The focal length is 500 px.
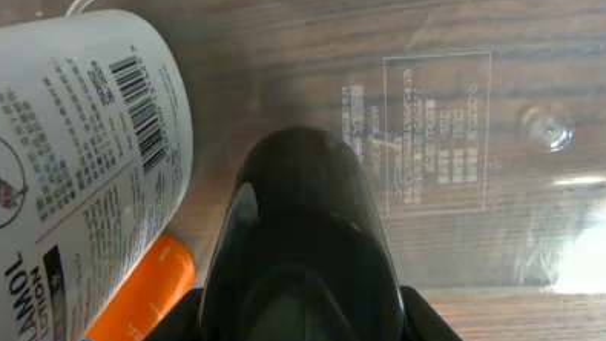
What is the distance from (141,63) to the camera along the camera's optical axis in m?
0.119

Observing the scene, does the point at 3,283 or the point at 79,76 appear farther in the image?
the point at 79,76

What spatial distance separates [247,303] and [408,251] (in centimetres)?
10.3

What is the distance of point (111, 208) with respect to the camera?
0.099 metres

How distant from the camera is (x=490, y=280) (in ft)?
0.540

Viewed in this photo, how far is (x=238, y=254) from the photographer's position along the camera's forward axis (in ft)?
0.246

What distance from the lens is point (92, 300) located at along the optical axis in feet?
0.317

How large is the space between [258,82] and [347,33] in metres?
0.030

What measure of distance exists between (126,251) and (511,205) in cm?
11.2

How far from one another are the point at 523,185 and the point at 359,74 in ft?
0.199

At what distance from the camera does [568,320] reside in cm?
16.8

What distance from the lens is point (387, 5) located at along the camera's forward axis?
13.4 centimetres

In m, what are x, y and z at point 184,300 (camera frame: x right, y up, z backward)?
(-0.021, -0.023, -0.090)

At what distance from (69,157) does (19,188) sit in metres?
0.013

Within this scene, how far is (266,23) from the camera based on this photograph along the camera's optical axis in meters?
0.139

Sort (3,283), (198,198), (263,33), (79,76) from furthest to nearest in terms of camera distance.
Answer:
(198,198) > (263,33) > (79,76) > (3,283)

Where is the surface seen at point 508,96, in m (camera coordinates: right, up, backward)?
(0.059, 0.021, -0.141)

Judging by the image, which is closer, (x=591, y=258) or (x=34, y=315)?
(x=34, y=315)

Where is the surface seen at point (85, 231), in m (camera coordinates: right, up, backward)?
(-0.039, -0.011, -0.090)

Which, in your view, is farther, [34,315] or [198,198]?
[198,198]

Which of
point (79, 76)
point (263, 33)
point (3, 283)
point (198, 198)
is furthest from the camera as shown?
point (198, 198)

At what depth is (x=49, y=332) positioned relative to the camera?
82 mm

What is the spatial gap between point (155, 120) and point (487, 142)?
0.094 m
